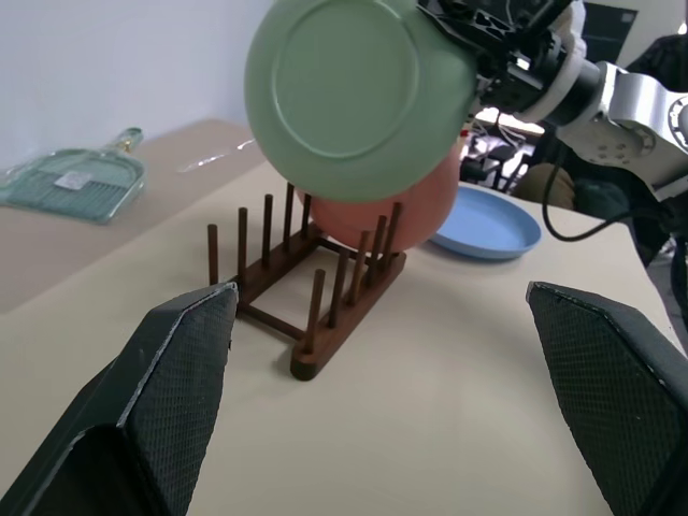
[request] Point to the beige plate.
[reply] I can't tell, because I don't see any beige plate.
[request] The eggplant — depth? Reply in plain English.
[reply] I can't see the eggplant here.
